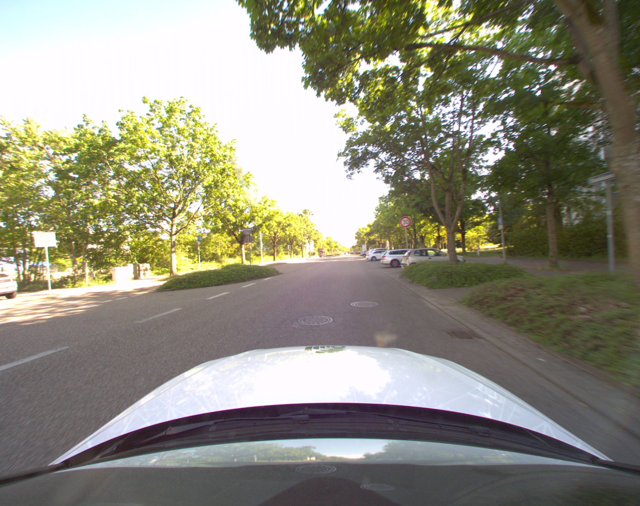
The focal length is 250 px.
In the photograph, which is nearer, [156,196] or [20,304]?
[20,304]

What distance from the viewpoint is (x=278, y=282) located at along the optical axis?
13.4 m

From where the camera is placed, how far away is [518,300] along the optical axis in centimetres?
449

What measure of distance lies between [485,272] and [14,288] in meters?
21.7

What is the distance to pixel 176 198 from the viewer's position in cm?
2017

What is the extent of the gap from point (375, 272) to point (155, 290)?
12943 millimetres

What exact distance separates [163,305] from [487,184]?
49.6 ft

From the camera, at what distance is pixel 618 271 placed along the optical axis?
9462 millimetres

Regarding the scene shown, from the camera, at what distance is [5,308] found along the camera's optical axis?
32.4 feet

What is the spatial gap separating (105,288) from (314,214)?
38.9m

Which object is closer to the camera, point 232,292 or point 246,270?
point 232,292

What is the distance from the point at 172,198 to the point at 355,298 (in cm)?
1783

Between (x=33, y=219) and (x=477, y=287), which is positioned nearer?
(x=477, y=287)

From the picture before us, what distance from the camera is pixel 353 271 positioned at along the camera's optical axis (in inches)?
746

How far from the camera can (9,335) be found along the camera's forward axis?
5853 mm

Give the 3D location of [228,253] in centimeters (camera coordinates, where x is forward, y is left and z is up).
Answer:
(3429, 1259, 0)

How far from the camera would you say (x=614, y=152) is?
4.07 meters

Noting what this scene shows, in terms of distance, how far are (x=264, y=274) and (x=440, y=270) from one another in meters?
11.2

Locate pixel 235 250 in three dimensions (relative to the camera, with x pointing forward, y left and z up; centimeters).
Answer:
(3664, 1244, 37)

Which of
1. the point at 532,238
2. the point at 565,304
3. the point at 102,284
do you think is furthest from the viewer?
the point at 532,238

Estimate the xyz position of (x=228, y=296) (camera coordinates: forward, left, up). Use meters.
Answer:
(9.52, 3.49, -1.63)

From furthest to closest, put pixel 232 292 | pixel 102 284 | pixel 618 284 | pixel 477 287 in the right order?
1. pixel 102 284
2. pixel 232 292
3. pixel 477 287
4. pixel 618 284

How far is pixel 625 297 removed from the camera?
3630 millimetres
